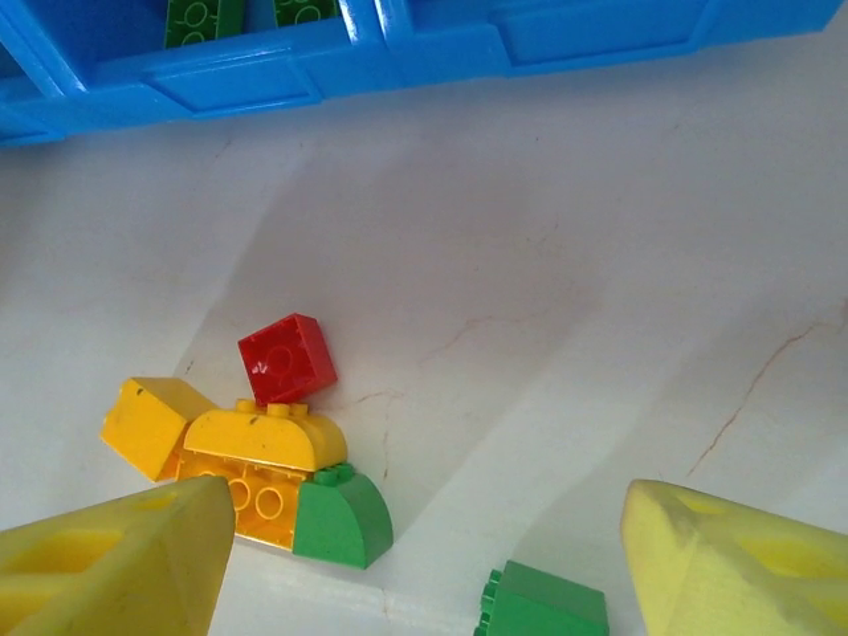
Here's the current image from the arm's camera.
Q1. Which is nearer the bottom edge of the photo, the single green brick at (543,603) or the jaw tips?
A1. The single green brick at (543,603).

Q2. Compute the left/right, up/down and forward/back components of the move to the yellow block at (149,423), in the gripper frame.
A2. Left by 124 mm, then down by 73 mm, then forward by 114 mm.

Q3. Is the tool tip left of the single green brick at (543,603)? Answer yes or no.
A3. Yes.

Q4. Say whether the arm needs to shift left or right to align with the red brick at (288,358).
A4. Left.

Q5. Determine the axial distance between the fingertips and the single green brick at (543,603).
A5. 47 mm.

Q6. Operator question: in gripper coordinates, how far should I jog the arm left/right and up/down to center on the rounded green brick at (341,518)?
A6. Left by 33 mm, then down by 86 mm.

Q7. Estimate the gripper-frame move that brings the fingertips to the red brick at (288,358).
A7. Left by 60 mm, then down by 44 mm, then forward by 124 mm.

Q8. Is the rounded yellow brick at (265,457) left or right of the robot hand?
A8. Left.

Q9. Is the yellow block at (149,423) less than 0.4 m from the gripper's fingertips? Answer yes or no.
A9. Yes.

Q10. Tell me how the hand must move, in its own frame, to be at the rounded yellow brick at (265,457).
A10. Left by 66 mm, then down by 74 mm, then forward by 94 mm.

